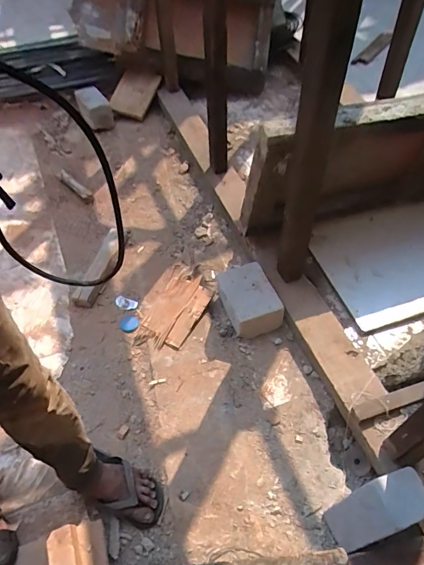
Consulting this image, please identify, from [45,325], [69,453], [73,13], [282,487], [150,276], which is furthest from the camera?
[73,13]

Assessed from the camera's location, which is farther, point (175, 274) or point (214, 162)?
point (214, 162)

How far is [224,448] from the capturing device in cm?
95.7

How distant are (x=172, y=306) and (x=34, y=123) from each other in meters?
1.079

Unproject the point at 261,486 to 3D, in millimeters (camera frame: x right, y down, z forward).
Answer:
(120, 496, 921)

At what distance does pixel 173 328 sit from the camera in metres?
1.196

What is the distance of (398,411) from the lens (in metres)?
0.942

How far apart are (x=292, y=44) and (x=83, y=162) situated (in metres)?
1.115

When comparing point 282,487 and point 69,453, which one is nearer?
point 69,453

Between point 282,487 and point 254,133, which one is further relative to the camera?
point 254,133

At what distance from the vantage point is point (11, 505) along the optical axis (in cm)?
93.2

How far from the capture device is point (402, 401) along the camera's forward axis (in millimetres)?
942

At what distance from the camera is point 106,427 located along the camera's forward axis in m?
1.042

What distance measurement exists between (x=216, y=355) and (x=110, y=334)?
32.6 cm

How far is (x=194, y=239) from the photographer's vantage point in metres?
1.470

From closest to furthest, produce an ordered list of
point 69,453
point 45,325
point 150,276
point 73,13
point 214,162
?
point 69,453 < point 45,325 < point 150,276 < point 214,162 < point 73,13

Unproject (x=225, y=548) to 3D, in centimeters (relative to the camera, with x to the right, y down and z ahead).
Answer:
(2.8, 58.0, 81.4)

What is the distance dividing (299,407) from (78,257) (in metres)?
0.882

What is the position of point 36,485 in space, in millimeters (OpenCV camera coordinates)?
(-432, 501, 964)

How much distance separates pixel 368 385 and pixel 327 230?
594 millimetres

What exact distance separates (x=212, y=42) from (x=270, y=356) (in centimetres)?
86.6

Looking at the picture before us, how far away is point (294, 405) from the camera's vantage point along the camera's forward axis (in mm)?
1058

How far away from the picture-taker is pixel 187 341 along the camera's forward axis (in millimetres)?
1168
